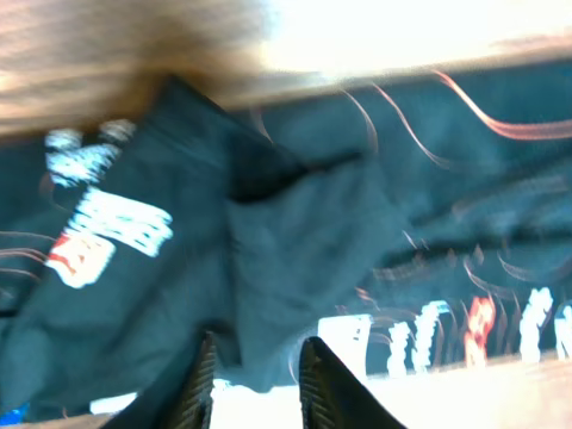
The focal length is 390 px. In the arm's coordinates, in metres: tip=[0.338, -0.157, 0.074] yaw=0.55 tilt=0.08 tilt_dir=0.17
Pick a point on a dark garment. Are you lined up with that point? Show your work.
Dark garment: at (260, 232)
Where the gripper would land: (245, 225)
Error right in the image ≈ 0.005 m
Error up in the image ≈ -0.003 m
Image right, in the arm's axes = (cos(yaw), sin(yaw)) = (cos(0.55), sin(0.55)) = (0.853, 0.523)
Image up, in the arm's axes = (-sin(yaw), cos(yaw)) = (-0.523, 0.853)
Move = error right × image right + error up × image up = 0.005 × (0.853, 0.523) + (-0.003) × (-0.523, 0.853) = (0.006, 0.000) m
New position = tip + move = (0.338, -0.157) + (0.006, 0.000) = (0.344, -0.157) m
Distance to move = √(0.006² + 0.000²) = 0.006 m
Lined up (within 0.02 m)? 0.006 < 0.02, so yes
